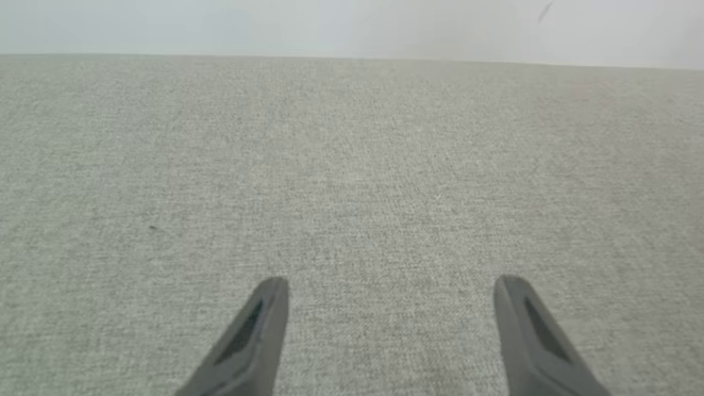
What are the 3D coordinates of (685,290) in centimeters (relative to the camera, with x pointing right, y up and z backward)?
(10.3, -2.8, -15.4)

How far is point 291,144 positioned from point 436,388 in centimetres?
12.1

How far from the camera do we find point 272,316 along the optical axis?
0.09 metres

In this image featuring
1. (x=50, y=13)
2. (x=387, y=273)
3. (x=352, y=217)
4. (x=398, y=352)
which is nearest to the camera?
(x=398, y=352)

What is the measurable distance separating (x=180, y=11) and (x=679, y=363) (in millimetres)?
453

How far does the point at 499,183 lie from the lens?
19.5cm

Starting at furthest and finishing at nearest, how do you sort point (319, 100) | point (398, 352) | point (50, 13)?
1. point (50, 13)
2. point (319, 100)
3. point (398, 352)

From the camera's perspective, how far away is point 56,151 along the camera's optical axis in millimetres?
203

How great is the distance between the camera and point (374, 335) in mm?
134

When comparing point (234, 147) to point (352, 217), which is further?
point (234, 147)

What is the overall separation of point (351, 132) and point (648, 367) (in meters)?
0.14

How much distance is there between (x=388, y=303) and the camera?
14.4 cm

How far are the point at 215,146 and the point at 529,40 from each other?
40.0 centimetres

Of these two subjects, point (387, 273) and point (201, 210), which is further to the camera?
point (201, 210)

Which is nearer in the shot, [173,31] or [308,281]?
[308,281]

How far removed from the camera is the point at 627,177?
0.21m

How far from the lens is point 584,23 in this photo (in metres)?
0.51

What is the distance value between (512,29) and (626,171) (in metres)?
0.33

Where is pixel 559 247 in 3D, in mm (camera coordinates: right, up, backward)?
(68, -16, -166)

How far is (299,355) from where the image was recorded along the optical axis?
0.424 feet

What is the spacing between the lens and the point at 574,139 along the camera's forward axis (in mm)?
231

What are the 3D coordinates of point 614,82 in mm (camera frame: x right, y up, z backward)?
(161, 72, -318)

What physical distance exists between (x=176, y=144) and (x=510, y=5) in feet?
1.28
